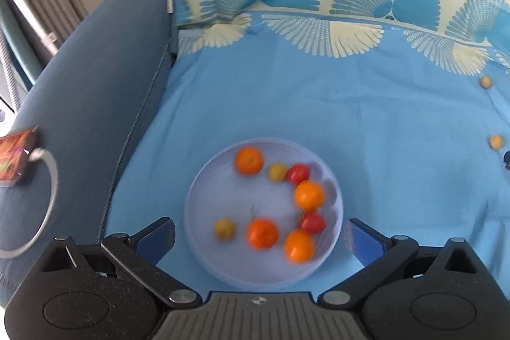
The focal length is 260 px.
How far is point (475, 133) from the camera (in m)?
0.341
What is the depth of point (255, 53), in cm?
46.5
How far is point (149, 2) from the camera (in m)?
0.413
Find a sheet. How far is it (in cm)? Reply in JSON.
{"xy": [391, 119], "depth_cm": 37.5}
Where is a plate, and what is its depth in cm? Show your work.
Pixel: (206, 189)
Edge pixels: (183, 214), (343, 214)
Size in the image = 343 - 183 = 160 px
Actual size: about 19.3 cm
Depth = focal length * actual size / size in the image = 260 * 19.3 / 160 = 31.4 cm
